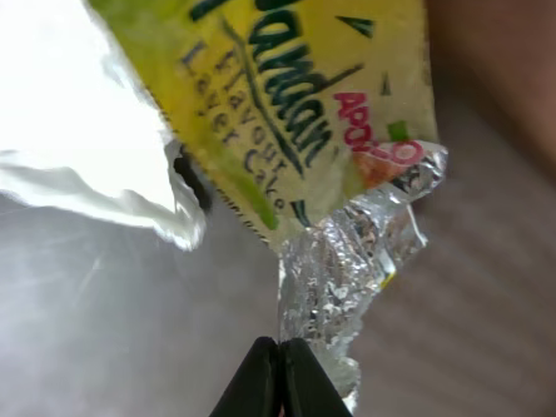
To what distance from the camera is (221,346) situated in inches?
6.43

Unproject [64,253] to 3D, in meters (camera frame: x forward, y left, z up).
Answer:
(0.134, 0.071, -0.015)

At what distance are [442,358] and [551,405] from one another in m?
0.10

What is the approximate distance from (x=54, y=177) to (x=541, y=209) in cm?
18.5

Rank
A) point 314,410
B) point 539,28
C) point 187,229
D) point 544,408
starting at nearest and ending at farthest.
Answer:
point 314,410 → point 187,229 → point 539,28 → point 544,408

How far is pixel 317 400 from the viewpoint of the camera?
63 mm

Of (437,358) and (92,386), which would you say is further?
(437,358)

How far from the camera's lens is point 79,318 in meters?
0.14

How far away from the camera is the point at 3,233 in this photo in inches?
4.99

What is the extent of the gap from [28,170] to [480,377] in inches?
8.77

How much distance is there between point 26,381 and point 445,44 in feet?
0.63

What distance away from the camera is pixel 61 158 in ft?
0.34

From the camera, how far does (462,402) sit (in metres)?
0.21

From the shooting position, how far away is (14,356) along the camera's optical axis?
14.4cm

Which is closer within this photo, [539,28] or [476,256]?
[539,28]

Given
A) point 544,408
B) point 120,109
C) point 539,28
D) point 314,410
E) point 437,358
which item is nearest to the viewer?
point 314,410

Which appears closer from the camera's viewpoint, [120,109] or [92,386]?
[120,109]

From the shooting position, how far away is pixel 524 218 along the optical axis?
0.17 metres

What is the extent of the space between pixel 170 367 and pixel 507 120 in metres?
0.16

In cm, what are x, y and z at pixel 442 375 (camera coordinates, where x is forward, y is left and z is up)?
(20.2, -8.3, -8.4)

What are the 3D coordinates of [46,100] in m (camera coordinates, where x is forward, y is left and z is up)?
(0.096, 0.055, 0.026)

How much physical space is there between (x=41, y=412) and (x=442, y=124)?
0.19 metres

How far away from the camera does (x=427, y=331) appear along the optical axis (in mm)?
188
